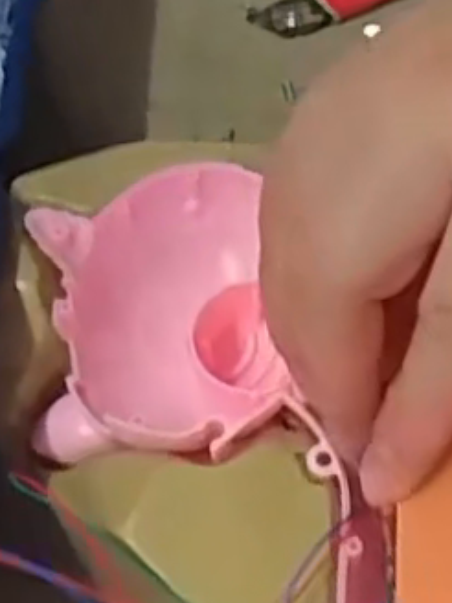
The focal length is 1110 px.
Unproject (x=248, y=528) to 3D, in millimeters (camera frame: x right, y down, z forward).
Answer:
(5, 47, 238)

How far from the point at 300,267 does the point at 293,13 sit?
19.2 cm

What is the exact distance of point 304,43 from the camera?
0.369 meters

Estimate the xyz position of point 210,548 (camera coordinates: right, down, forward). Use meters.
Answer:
(-0.003, 0.050, 0.236)

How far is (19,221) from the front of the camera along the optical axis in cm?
28.1

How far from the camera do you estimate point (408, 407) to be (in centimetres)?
21.0

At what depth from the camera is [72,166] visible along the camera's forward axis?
0.936 ft

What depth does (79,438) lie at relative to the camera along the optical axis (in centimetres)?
26.7

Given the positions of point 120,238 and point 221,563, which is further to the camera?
point 120,238

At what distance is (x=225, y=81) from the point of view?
36.1 cm

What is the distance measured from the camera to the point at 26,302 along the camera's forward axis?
275mm

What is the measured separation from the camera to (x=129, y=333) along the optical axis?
280mm

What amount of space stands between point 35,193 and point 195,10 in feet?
0.418

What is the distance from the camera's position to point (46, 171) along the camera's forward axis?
285 millimetres

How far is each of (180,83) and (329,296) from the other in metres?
0.178

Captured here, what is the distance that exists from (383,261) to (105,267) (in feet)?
0.324

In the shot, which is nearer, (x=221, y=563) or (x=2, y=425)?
(x=221, y=563)

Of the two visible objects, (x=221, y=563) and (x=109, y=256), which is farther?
(x=109, y=256)

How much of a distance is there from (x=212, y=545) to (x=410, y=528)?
4.2cm

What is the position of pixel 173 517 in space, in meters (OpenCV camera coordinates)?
(-0.010, 0.045, 0.239)
